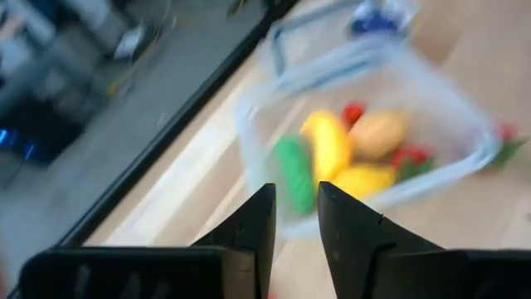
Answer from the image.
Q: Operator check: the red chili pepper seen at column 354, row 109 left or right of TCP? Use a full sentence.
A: To center on the red chili pepper seen at column 354, row 109, the arm must translate right.
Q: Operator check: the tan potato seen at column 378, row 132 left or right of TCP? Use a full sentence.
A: To center on the tan potato seen at column 378, row 132, the arm must translate right.
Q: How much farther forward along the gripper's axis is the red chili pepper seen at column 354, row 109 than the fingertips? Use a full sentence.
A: Depth-wise, along the approach, the red chili pepper seen at column 354, row 109 lies in front of the fingers by 0.181 metres.
